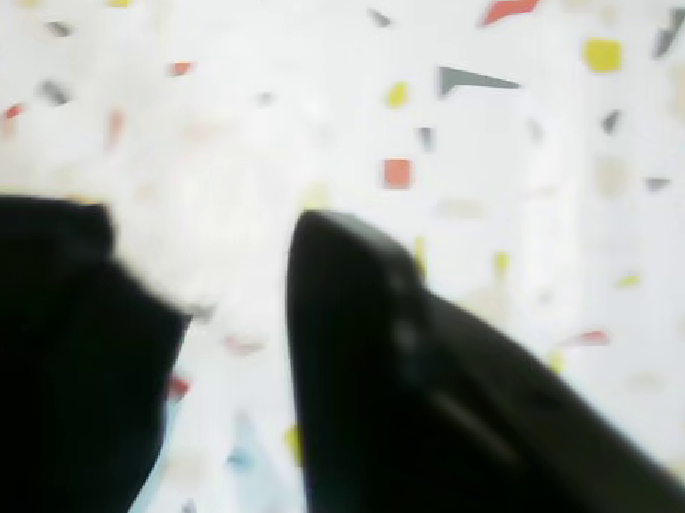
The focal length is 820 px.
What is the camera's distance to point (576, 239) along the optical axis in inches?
10.24

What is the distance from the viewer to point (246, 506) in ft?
0.78

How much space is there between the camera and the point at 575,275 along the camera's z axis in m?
0.26

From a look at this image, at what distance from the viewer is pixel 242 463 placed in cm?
23.8

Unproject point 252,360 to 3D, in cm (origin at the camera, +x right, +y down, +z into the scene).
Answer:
(-2.6, 3.0, 24.2)

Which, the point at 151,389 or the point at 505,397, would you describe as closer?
the point at 505,397

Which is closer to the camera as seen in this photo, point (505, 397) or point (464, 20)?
point (505, 397)

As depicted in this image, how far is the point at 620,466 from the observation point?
0.251 feet

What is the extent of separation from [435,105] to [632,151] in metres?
0.06

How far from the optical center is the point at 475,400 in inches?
3.29

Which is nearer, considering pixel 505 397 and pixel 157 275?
pixel 505 397

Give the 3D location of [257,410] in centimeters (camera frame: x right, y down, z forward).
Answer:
(-2.5, 4.5, 24.0)

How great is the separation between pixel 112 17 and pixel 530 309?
14.9 cm

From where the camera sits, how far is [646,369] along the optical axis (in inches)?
10.19

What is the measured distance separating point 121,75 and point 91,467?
11.8cm

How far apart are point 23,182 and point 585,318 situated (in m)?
0.17

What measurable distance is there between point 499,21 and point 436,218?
0.195 ft

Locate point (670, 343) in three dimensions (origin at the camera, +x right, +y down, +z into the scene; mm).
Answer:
(87, 26, 261)

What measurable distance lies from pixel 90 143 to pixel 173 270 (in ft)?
0.15

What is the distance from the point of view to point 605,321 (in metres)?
0.26

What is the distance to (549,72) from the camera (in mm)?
265
